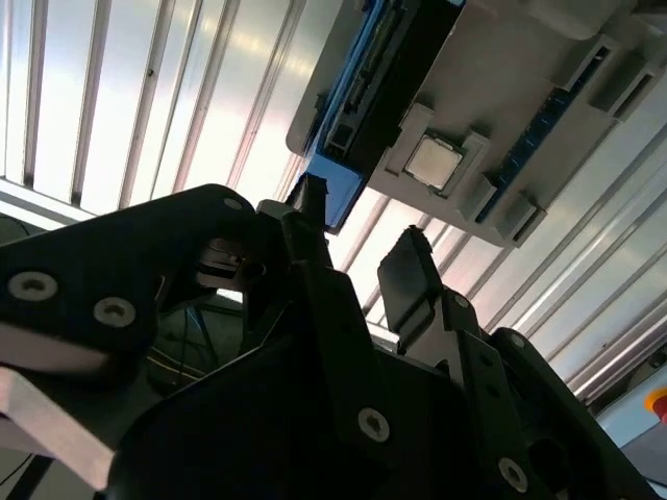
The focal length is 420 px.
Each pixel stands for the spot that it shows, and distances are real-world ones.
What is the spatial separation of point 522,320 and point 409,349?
0.329m

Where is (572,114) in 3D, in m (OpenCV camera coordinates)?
(0.172, -0.096, 0.292)

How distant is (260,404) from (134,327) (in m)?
0.023

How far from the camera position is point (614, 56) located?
0.887ft

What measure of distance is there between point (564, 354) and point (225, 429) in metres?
0.453

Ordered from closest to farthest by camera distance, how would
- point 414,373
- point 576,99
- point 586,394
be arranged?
point 414,373 → point 576,99 → point 586,394

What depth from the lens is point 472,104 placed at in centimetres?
29.2

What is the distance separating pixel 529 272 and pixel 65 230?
1.241 feet

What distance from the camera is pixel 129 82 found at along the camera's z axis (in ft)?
0.999

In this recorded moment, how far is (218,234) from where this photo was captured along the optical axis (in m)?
0.096

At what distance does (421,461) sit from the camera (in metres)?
0.070

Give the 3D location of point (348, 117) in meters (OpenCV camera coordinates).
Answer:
(0.006, -0.050, 0.157)

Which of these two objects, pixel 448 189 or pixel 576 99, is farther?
pixel 448 189

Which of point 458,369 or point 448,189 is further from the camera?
point 448,189

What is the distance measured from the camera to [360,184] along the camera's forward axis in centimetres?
16.7

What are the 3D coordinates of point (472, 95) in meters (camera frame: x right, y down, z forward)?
(0.099, -0.107, 0.289)

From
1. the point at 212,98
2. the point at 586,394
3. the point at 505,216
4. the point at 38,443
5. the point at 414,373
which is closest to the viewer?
the point at 38,443

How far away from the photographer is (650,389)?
0.389 m

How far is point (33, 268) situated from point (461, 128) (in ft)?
0.949

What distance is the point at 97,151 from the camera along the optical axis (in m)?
0.334

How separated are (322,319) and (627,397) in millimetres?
457

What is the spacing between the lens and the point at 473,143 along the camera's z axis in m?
0.297

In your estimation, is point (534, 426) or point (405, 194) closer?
point (534, 426)
